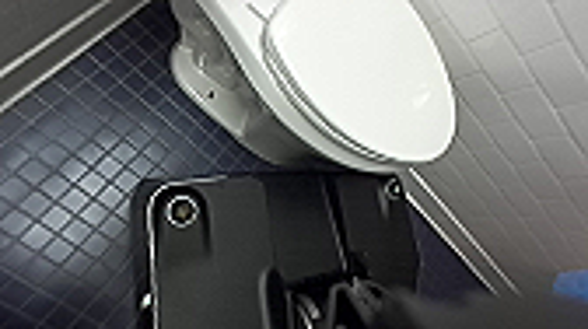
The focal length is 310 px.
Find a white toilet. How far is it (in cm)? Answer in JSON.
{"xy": [316, 75], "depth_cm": 51.3}
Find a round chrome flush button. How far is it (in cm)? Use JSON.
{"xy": [183, 208], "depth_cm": 55.5}
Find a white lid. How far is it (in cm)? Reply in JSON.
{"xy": [355, 57], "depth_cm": 55.8}
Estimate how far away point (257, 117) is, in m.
0.842
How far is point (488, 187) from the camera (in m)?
0.986
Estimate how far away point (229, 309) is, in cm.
56.0
